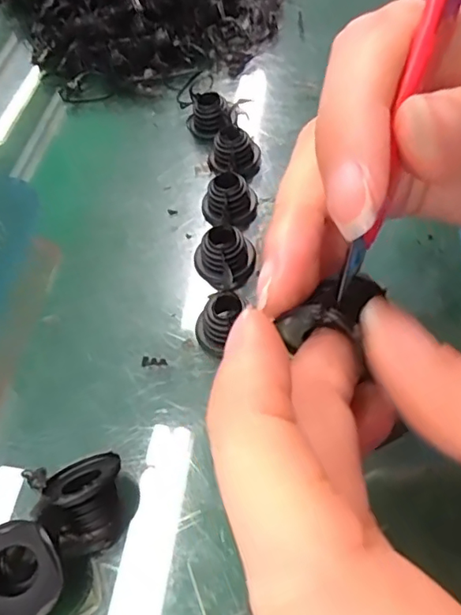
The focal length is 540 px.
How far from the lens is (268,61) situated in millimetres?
336

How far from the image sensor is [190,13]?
33.4 centimetres

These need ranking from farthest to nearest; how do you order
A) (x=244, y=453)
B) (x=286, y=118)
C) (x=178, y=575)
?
(x=286, y=118) → (x=178, y=575) → (x=244, y=453)

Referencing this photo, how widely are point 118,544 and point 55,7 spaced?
0.985 ft

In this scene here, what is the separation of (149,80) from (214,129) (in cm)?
7.2

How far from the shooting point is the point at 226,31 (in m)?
0.343

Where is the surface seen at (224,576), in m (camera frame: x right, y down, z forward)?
(-0.002, 0.088, 0.186)

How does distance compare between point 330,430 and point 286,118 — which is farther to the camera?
point 286,118

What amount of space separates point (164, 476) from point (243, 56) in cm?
76.5

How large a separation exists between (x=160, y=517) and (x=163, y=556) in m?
0.066

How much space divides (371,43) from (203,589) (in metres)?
0.169

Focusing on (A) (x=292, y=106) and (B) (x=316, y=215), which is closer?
(B) (x=316, y=215)

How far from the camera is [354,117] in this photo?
0.101 metres

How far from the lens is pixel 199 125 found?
0.296 metres

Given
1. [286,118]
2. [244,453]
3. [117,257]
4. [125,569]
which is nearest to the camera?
[244,453]

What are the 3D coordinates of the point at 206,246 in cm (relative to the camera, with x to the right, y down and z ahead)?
(-1.1, -2.7, 23.7)

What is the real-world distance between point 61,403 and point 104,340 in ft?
0.270

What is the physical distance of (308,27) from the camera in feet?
1.162

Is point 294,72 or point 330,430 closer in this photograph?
point 330,430

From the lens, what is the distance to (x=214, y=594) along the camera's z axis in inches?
7.22

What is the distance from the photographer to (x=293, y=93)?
312 mm

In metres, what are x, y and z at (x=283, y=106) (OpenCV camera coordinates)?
(0.031, -0.118, 0.307)

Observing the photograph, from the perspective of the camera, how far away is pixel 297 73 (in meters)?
0.324
